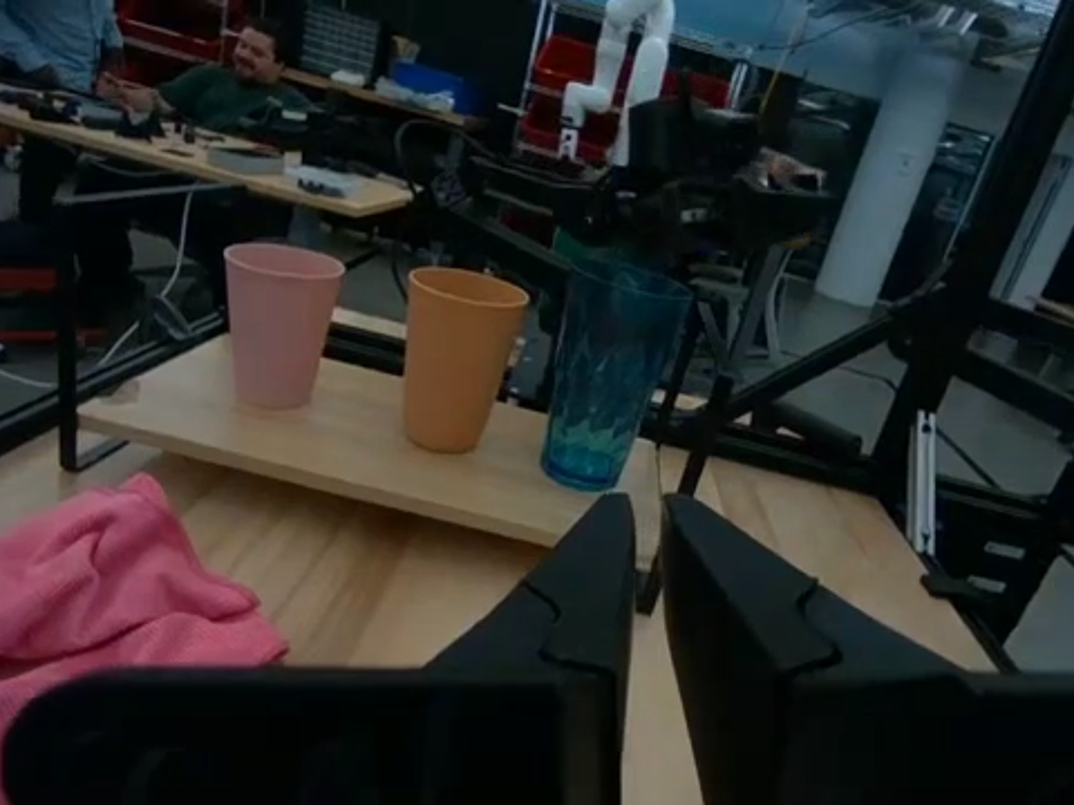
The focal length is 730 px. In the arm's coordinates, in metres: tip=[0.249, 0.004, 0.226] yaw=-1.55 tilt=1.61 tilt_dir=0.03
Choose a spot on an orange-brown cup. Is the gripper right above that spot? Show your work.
Orange-brown cup: pixel (464, 356)
Going straight down, the gripper lands: below the picture
Error right in the picture ≈ -0.083 m
Error up in the picture ≈ 0.389 m
Picture right, in the arm's axes = (cos(yaw), sin(yaw)) = (cos(-1.55), sin(-1.55)) = (0.021, -1.000)
Picture up, in the arm's axes = (-sin(yaw), cos(yaw)) = (1.000, 0.021)
Move = error right × picture right + error up × picture up = -0.083 × (0.021, -1.000) + 0.389 × (1.000, 0.021) = (0.387, 0.091) m
Target = tip + move = (0.249, 0.004) + (0.387, 0.091) = (0.636, 0.095) m
Length of the move = √(0.387² + 0.091²) = 0.398 m
Lined up (within 0.02 m)? 0.398 ≥ 0.02, so no
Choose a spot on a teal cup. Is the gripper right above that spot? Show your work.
Teal cup: pixel (611, 374)
Going straight down, the gripper lands: below the picture
Error right in the picture ≈ 0.019 m
Error up in the picture ≈ 0.393 m
Picture right, in the arm's axes = (cos(yaw), sin(yaw)) = (cos(-1.55), sin(-1.55)) = (0.021, -1.000)
Picture up, in the arm's axes = (-sin(yaw), cos(yaw)) = (1.000, 0.021)
Move = error right × picture right + error up × picture up = 0.019 × (0.021, -1.000) + 0.393 × (1.000, 0.021) = (0.393, -0.011) m
Target = tip + move = (0.249, 0.004) + (0.393, -0.011) = (0.642, -0.007) m
Length of the move = √(0.393² + (-0.011)²) = 0.393 m
Lined up (within 0.02 m)? 0.393 ≥ 0.02, so no
